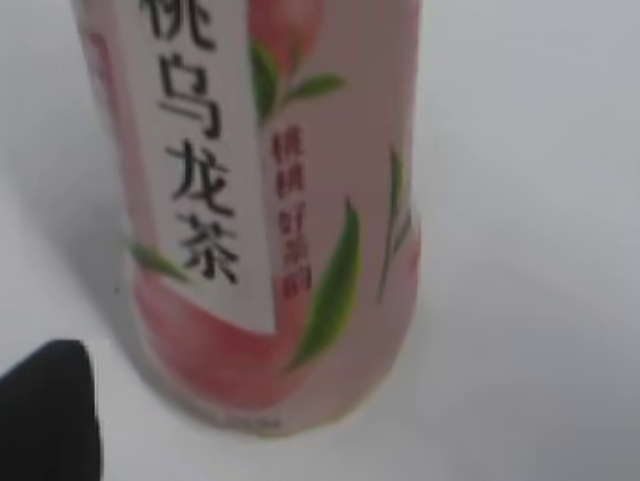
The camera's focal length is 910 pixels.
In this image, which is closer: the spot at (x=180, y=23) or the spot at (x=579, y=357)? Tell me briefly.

The spot at (x=180, y=23), it seems.

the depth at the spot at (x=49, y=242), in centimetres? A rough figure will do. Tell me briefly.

Maybe 24cm.

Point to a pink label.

(x=242, y=71)

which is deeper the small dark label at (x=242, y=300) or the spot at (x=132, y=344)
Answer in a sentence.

I can't see the small dark label here.

